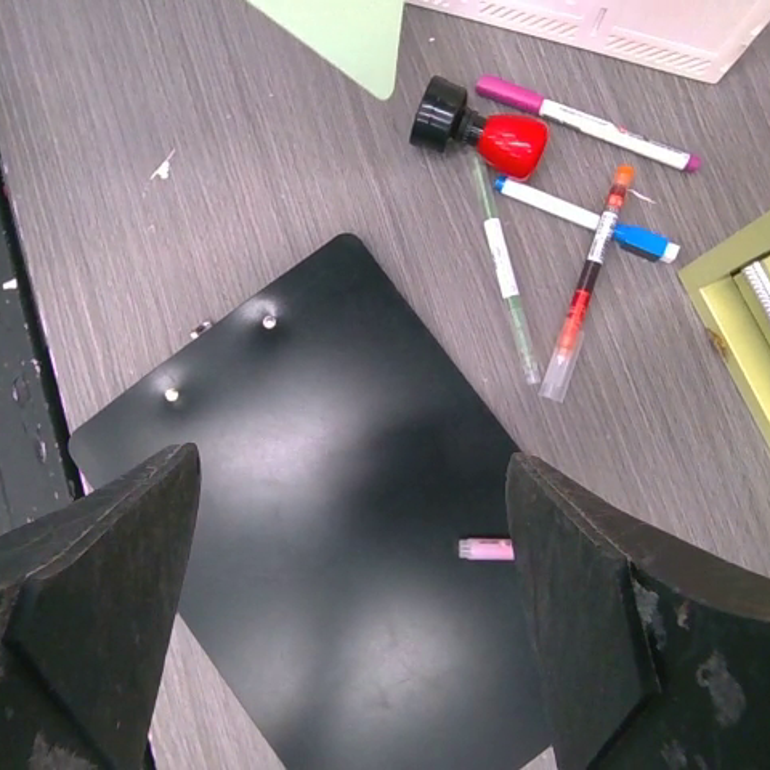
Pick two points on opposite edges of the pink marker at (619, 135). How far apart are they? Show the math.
True span ≈ 14.4 cm
Endpoints: (476, 82), (700, 165)
Span in the image = sqrt((700 - 476)^2 + (165 - 82)^2) = 239 px
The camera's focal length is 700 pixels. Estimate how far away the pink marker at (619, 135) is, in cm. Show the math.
Distance from the camera = focal length * true span / span in the image = 700 * 14.4 / 239 = 42.2 cm
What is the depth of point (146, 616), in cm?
11.7
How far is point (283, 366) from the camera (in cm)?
41.4
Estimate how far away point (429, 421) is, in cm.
40.8
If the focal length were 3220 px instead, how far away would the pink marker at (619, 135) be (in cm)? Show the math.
Distance from the camera = focal length * true span / span in the image = 3220 * 14.4 / 239 = 194.0 cm
